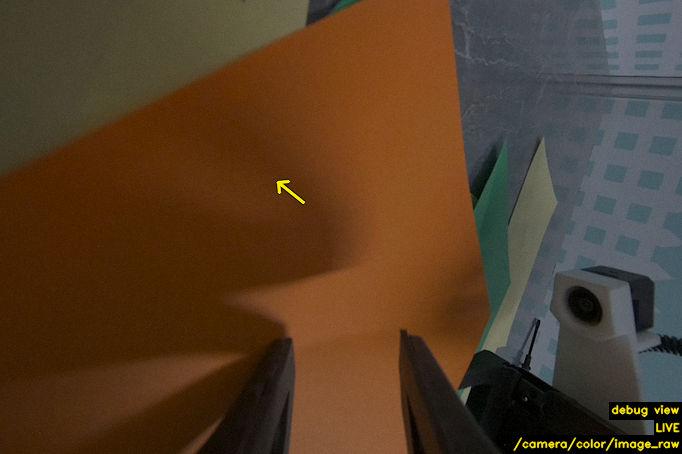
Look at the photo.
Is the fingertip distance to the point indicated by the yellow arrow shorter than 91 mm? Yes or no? Yes.
